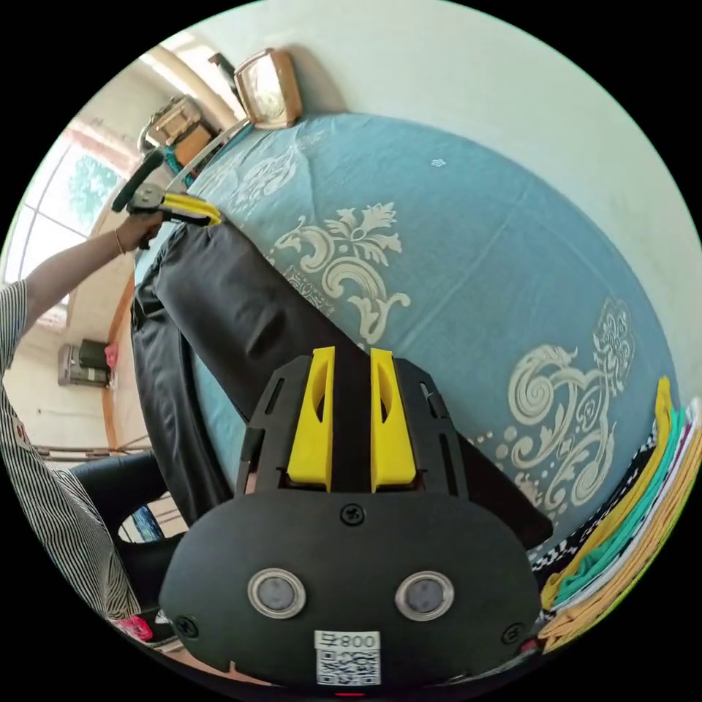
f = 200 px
Measured from the camera, the closer of the surface at <330, 205> and the surface at <490, 423> is the surface at <490, 423>.
Measured from the camera, the closer of the surface at <512, 300> and the surface at <244, 296> is the surface at <512, 300>.
The estimated depth of the surface at <224, 382> from the camera is 25 cm.
The estimated depth of the surface at <455, 208> from the camera is 22 cm.
